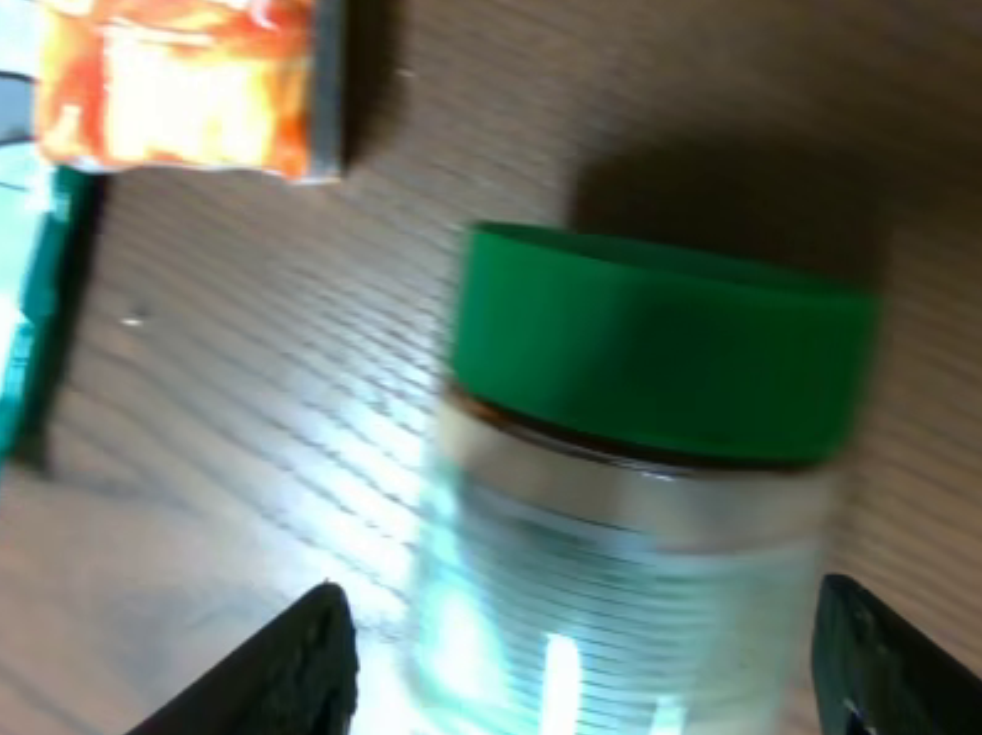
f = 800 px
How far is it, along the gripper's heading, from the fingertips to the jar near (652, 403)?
About 2.3 cm along the axis.
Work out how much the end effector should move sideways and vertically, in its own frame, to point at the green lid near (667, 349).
Move 1.3 cm right and 2.8 cm up.
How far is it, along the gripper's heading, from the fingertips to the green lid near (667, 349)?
About 2.5 cm along the axis.
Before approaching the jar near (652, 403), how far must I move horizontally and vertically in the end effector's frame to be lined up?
Move 1.1 cm right and 2.1 cm up.
